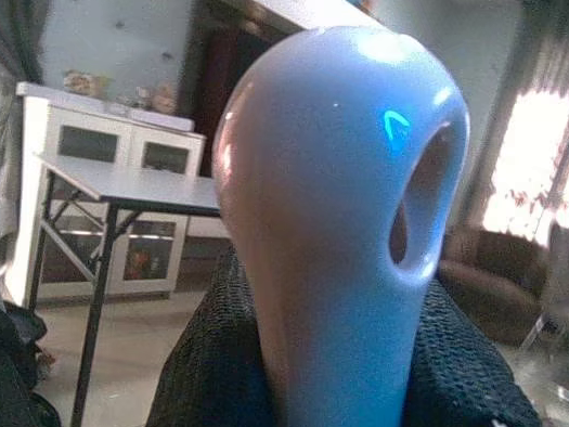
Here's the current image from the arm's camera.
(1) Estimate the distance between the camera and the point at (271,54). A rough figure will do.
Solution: Approximately 64mm.
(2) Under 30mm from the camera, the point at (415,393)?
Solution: No.
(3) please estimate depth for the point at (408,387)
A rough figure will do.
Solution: Approximately 64mm.
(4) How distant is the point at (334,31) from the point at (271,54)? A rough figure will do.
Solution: Approximately 9mm.
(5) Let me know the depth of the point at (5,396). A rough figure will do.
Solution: Approximately 905mm.
